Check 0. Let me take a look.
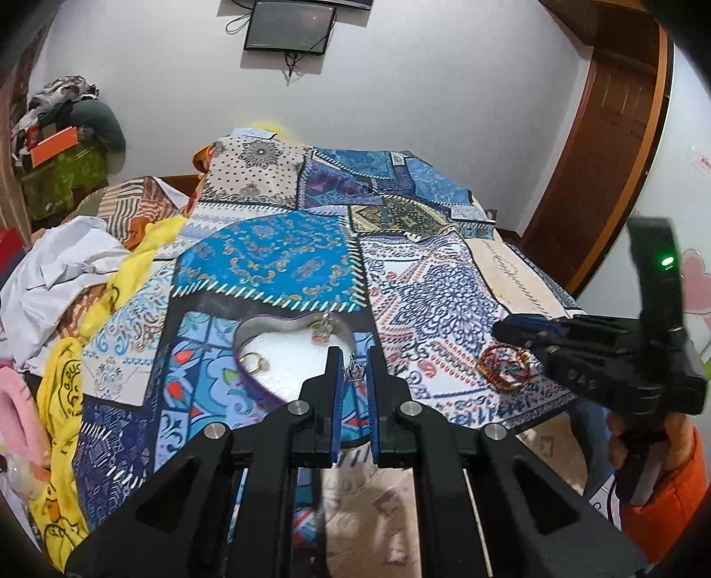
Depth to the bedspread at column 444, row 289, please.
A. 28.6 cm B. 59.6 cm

A

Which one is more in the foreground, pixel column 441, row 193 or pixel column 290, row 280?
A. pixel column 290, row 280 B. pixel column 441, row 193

A

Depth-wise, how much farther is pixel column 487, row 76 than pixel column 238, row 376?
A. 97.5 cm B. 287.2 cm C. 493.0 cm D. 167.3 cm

A

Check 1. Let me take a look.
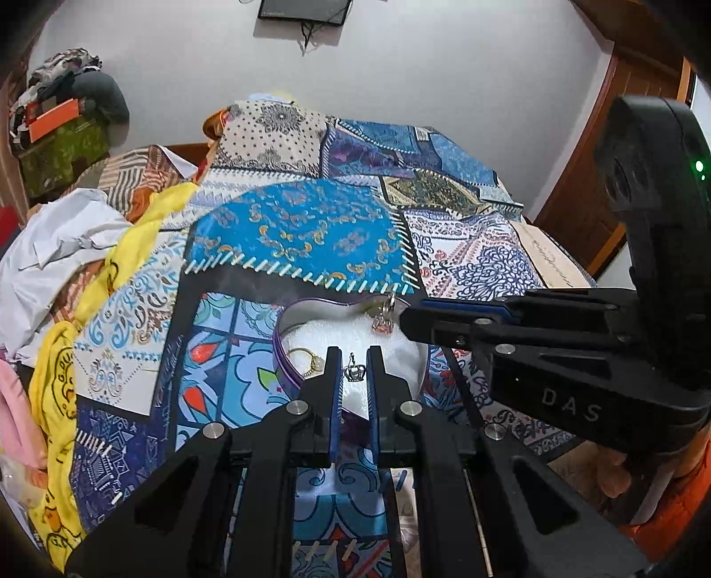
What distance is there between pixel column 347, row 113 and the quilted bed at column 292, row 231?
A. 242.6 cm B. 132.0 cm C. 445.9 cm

B

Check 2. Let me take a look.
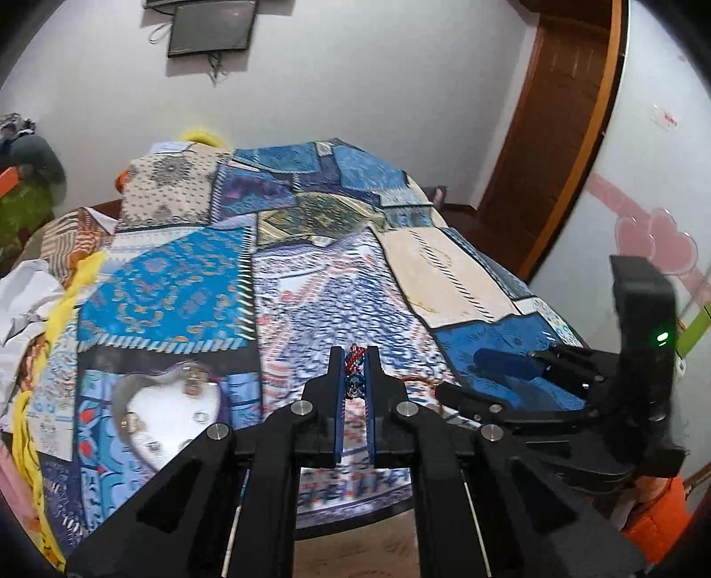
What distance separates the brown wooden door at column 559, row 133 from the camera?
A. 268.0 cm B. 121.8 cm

B

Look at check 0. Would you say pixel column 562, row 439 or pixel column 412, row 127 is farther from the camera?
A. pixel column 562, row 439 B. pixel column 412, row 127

B

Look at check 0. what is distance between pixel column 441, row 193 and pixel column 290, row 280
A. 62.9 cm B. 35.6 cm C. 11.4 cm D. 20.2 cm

A

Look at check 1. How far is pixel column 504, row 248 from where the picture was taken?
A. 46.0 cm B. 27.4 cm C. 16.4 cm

B

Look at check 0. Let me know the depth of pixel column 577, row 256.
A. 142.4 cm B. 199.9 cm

A

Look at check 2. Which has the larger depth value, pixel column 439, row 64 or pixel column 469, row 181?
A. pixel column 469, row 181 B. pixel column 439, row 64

A

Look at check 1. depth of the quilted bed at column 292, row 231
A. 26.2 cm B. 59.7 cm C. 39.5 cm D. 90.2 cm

A

